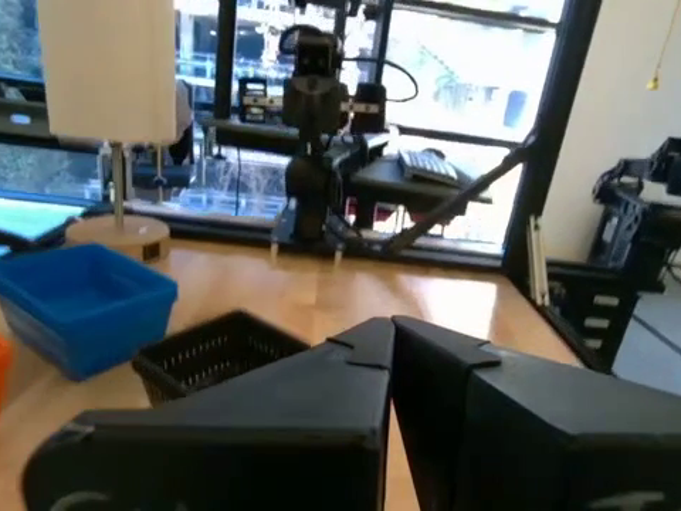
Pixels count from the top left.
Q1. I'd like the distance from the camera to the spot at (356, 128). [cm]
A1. about 61.1 cm

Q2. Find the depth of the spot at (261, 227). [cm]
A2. about 83.5 cm

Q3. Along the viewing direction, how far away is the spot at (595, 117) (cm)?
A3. about 310.5 cm

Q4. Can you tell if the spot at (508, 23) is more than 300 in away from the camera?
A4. no

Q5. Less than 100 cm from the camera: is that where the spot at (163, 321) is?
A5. yes

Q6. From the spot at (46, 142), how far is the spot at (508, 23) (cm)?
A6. about 313.2 cm

